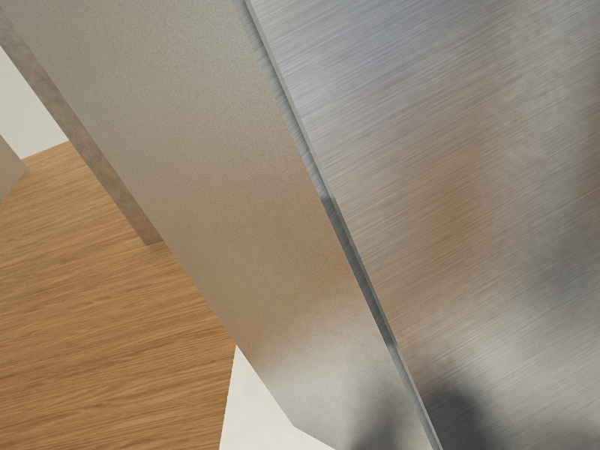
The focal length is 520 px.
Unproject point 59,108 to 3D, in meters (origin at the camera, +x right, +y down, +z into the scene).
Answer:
(-1.158, -0.562, 2.501)

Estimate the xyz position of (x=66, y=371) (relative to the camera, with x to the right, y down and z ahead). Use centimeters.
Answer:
(-106.2, 66.7, 236.1)

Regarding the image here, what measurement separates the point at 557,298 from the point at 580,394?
0.136 meters

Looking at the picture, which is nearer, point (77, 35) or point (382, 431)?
point (77, 35)

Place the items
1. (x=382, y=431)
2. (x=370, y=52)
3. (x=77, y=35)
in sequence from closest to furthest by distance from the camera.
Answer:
1. (x=370, y=52)
2. (x=77, y=35)
3. (x=382, y=431)

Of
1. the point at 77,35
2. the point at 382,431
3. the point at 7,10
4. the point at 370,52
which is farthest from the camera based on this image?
the point at 382,431

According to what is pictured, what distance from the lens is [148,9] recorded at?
282 millimetres

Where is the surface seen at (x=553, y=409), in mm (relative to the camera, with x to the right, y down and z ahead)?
(227, 165, 466)

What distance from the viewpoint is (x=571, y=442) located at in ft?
1.653

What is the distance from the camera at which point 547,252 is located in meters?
0.369

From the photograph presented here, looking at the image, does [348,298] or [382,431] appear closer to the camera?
[348,298]

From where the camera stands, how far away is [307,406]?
602mm

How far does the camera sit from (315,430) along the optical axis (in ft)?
2.133

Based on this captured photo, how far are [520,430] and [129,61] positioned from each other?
17.41 inches

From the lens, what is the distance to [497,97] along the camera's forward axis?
29.6cm

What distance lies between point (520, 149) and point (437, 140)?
0.200ft

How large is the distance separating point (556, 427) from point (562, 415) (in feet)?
0.054

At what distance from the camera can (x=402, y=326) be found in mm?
358

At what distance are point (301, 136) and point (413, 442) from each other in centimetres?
32.7

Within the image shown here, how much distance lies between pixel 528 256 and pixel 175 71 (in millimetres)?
266

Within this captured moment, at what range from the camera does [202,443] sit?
1.756 metres

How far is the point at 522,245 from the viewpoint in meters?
0.358

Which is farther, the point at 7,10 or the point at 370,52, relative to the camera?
the point at 7,10
